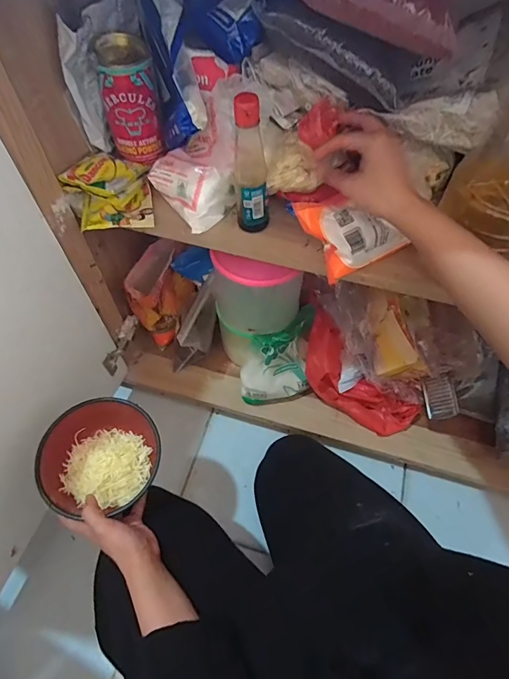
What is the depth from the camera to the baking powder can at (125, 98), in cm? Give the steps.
Edges: (118, 32), (142, 165)
True size across the view ≈ 17.3 cm
Apparent size = sqrt((142 - 118)^2 + (165 - 32)^2) = 135 px
Focal length ≈ 410 px
Distance = focal length * true size / apparent size = 410 * 17.3 / 135 = 52.5 cm
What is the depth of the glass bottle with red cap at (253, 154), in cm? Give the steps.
Edges: (247, 91), (253, 233)
True size across the view ≈ 16.0 cm
Apparent size = sqrt((253 - 247)^2 + (233 - 91)^2) = 142 px
Distance = focal length * true size / apparent size = 410 * 16.0 / 142 = 46.2 cm
